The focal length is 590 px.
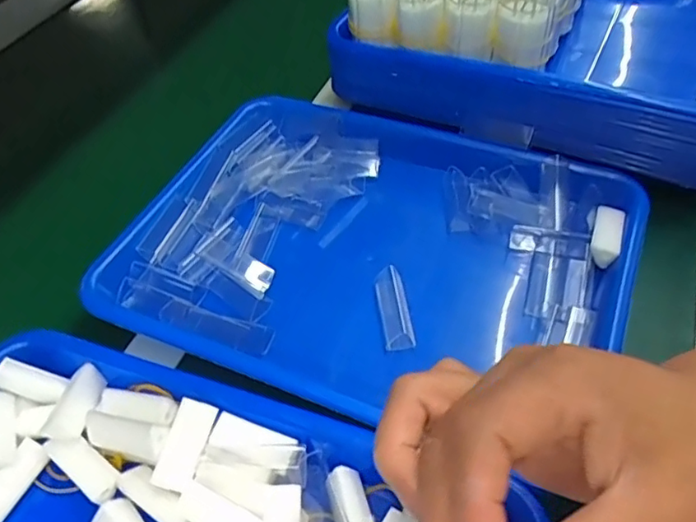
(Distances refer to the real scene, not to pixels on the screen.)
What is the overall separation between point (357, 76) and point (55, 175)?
148.4 cm

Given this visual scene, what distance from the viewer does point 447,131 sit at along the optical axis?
475 millimetres

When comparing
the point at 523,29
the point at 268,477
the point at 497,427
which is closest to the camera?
the point at 497,427

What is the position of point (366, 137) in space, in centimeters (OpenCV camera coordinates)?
(1.5, -10.3, 48.6)

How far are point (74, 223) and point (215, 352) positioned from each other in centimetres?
158.2

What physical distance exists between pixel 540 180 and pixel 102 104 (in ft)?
4.804

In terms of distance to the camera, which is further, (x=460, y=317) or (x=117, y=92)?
(x=117, y=92)

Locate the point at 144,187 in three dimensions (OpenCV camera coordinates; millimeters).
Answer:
(-600, -217, 1725)

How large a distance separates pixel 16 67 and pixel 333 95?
1337 millimetres

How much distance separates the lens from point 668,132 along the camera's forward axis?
1.327 ft

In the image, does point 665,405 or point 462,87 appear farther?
point 462,87

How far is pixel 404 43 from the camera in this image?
1.536ft

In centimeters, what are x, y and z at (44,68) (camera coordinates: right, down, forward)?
(-78.5, -49.8, 151.5)

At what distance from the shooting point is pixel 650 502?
6.64 inches

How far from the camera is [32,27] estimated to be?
144.5 centimetres

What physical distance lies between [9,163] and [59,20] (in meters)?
0.435

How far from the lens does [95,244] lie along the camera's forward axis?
1780 millimetres

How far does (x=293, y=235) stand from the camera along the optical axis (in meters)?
0.448

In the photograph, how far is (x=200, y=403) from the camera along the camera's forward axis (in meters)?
0.320

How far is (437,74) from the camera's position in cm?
45.2

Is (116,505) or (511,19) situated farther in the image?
(511,19)

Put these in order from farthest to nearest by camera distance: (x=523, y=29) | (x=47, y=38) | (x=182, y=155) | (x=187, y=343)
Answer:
(x=182, y=155) → (x=47, y=38) → (x=523, y=29) → (x=187, y=343)

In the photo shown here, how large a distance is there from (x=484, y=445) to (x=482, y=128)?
0.350 m
